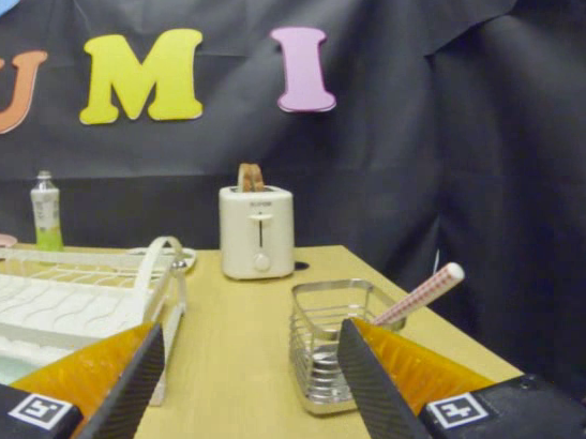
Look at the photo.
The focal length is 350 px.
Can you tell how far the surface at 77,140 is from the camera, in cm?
76.4cm.
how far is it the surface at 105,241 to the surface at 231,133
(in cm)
46.9cm.
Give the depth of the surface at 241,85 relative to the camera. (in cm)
84.6cm.
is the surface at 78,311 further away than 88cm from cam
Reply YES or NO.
NO.
